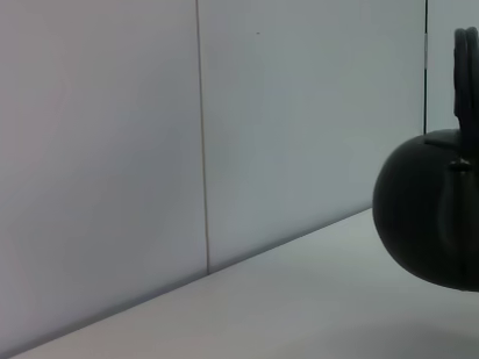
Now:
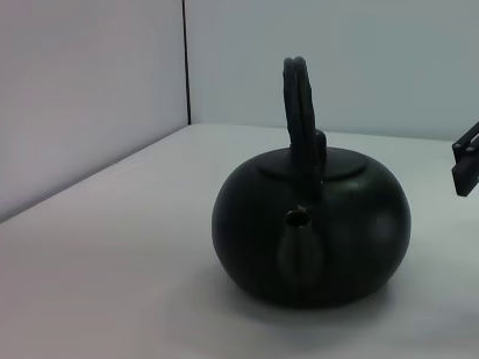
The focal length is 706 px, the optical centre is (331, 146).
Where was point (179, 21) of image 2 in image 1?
[421, 88]
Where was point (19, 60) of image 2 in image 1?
[284, 115]
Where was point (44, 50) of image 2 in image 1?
[305, 108]
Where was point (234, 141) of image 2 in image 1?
hidden
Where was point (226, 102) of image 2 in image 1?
hidden
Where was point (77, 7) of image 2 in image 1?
[333, 72]
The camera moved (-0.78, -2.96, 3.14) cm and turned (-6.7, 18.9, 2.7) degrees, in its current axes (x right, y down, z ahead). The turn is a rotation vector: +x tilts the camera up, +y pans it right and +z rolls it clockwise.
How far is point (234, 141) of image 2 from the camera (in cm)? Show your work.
Match in image 1: hidden, so can't triangulate
Depth ≈ 85.1 cm
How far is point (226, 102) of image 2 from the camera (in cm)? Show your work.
Match in image 1: hidden, so can't triangulate
Depth ≈ 91.4 cm
